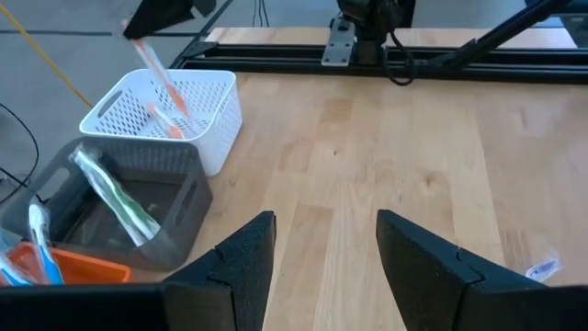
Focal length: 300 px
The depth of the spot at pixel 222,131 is 416 millimeters.
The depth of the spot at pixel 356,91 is 518 millimeters.
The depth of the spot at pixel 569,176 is 363 millimeters.
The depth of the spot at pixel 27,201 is 341 millimeters.
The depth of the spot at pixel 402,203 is 367 millimeters.
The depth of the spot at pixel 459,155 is 403 millimeters.
